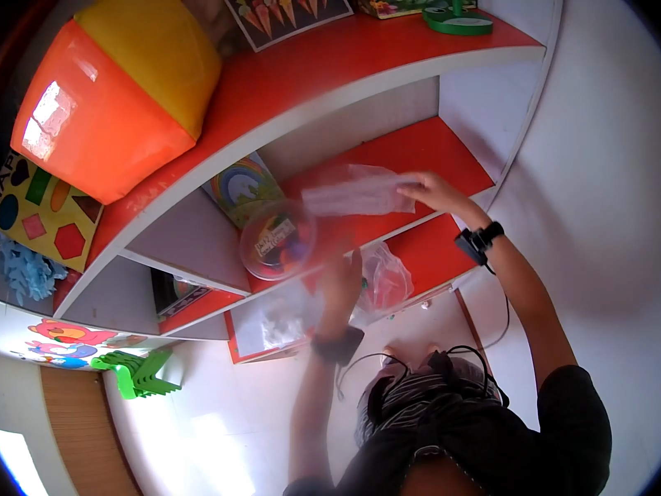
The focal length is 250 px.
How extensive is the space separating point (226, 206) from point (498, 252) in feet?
1.866

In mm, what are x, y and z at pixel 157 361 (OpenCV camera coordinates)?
(-1576, 1001, 1732)

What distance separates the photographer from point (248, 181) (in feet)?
1.748

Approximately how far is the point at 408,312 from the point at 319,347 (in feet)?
3.619

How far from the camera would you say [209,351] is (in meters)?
1.778

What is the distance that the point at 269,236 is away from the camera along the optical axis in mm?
502

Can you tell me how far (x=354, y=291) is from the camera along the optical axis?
0.372 m

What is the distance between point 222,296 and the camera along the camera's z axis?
0.584 m

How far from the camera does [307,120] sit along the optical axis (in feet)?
0.669

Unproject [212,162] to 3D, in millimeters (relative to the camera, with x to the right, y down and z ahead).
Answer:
(-110, -82, 211)

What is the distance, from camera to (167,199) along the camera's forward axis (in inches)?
8.76

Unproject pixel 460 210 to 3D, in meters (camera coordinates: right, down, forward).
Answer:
(0.202, -0.060, 0.358)

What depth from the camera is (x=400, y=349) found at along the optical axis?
4.190 feet

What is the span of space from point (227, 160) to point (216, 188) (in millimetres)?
349

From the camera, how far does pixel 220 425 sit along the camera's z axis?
5.882ft
